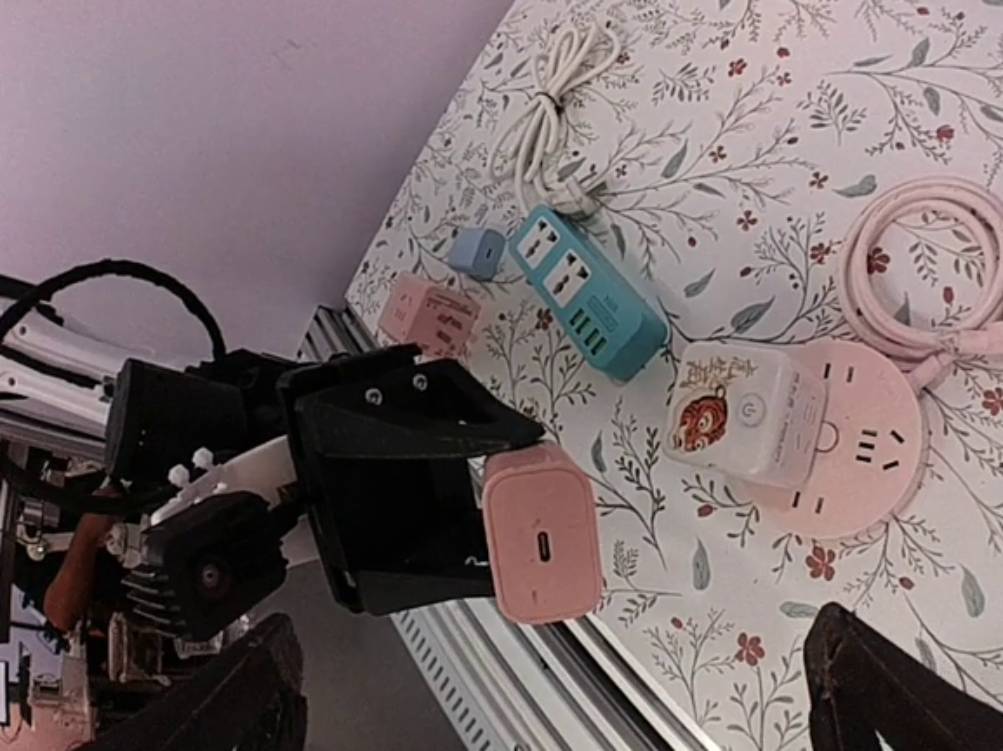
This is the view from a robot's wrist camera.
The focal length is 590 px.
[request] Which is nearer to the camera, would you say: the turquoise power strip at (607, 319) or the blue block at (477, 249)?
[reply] the turquoise power strip
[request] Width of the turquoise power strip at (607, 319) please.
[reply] 5.3 centimeters
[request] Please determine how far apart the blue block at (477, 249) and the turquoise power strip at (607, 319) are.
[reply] 17.6 centimeters
